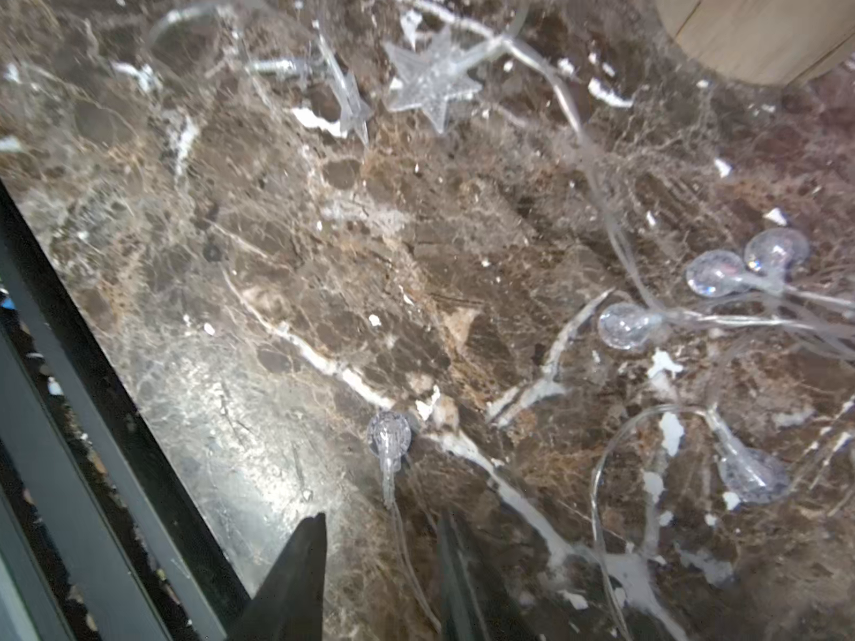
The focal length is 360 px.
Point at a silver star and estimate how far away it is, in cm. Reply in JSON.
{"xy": [432, 78], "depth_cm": 17.5}
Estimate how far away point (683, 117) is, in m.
0.164
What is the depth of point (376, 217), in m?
0.162
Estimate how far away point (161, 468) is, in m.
0.147
